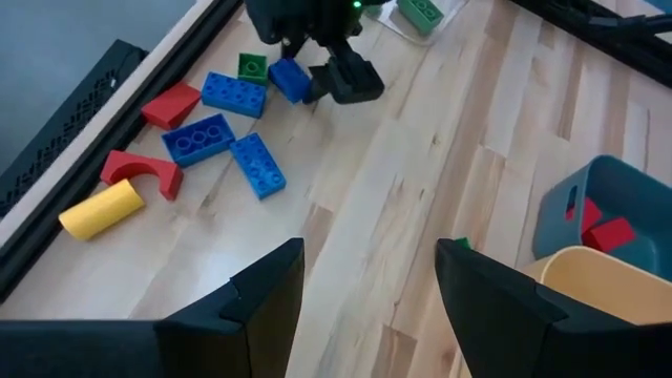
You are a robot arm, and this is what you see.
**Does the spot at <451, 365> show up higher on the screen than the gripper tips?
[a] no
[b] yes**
a

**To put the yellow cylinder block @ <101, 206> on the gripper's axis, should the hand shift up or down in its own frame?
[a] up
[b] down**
b

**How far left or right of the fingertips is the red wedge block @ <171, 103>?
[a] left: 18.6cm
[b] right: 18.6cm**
a

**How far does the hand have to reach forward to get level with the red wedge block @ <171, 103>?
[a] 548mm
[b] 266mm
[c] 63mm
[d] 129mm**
b

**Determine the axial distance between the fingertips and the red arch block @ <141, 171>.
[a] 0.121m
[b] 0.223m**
b

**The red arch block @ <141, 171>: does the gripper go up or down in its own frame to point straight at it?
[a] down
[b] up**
a

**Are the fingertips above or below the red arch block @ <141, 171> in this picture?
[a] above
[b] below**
b

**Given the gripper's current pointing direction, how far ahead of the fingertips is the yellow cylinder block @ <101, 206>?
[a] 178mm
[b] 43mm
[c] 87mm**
a

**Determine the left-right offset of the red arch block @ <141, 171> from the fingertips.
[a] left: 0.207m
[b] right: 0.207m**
a

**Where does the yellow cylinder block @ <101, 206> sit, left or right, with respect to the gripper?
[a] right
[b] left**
b

